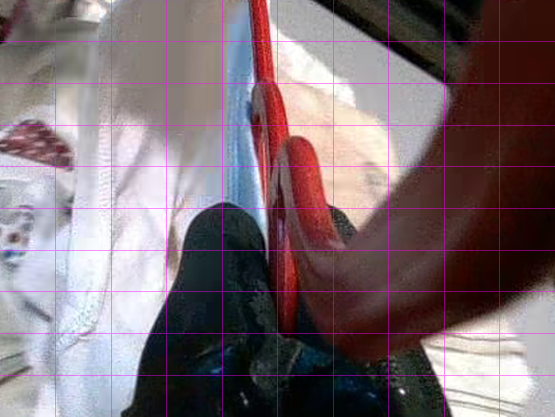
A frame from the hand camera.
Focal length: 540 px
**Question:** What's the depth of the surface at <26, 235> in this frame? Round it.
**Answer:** 27 cm

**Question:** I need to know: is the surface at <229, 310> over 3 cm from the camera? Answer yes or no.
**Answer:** yes

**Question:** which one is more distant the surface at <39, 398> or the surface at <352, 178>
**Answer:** the surface at <352, 178>

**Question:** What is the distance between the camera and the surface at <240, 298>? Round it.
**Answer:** 7 cm

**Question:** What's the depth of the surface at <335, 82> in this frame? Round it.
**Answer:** 69 cm

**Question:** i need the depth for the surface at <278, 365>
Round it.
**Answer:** 6 cm

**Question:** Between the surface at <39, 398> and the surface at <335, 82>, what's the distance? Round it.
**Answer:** 54 cm

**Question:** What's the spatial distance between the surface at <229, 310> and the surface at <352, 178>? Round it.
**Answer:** 37 cm

